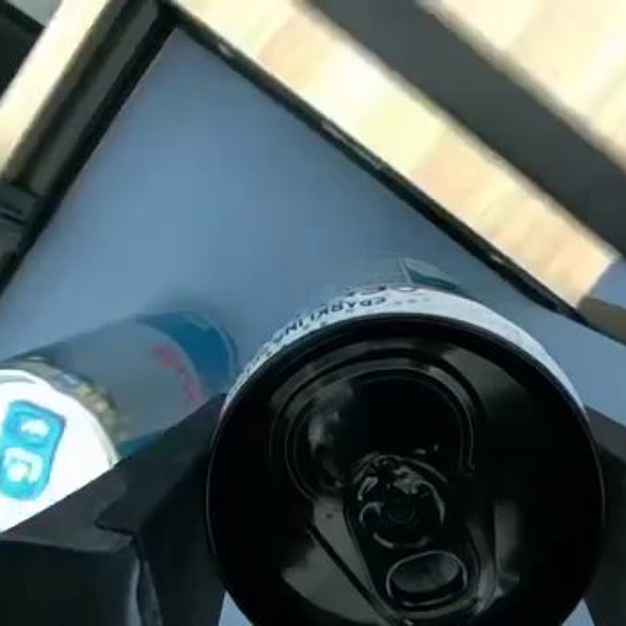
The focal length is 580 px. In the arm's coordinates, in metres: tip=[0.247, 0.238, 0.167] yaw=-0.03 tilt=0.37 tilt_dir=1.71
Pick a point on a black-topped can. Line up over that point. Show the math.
Black-topped can: pixel (406, 481)
Going straight down, the gripper lands at: (392, 426)
Gap right in the picture ≈ 0.001 m
Gap up in the picture ≈ -0.003 m
Picture right, in the arm's axes = (cos(yaw), sin(yaw)) = (cos(-0.03), sin(-0.03)) = (1.000, -0.030)
Picture up, in the arm's axes = (-sin(yaw), cos(yaw)) = (0.030, 1.000)
Move = gap right * picture right + gap up * picture up = 0.001 * (1.000, -0.030) + (-0.003) * (0.030, 1.000) = (0.001, -0.003) m
Goal = tip + move = (0.247, 0.238) + (0.001, -0.003) = (0.248, 0.235) m
Length of the move = sqrt(0.001^2 + (-0.003)^2) = 0.003 m
Already lined up (within 0.02 m)? 0.003 < 0.02, so yes
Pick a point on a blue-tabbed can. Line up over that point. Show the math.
Blue-tabbed can: pixel (15, 443)
Going straight down, the gripper lands at: (392, 426)
Gap right in the picture ≈ -0.090 m
Gap up in the picture ≈ -0.009 m
Picture right, in the arm's axes = (cos(yaw), sin(yaw)) = (cos(-0.03), sin(-0.03)) = (1.000, -0.030)
Picture up, in the arm's axes = (-sin(yaw), cos(yaw)) = (0.030, 1.000)
Move = gap right * picture right + gap up * picture up = -0.090 * (1.000, -0.030) + (-0.009) * (0.030, 1.000) = (-0.090, -0.006) m
Goal = tip + move = (0.247, 0.238) + (-0.090, -0.006) = (0.157, 0.232) m
Length of the move = sqrt((-0.090)^2 + (-0.006)^2) = 0.090 m
Already lined up (within 0.02 m)? 0.090 >= 0.02, so no
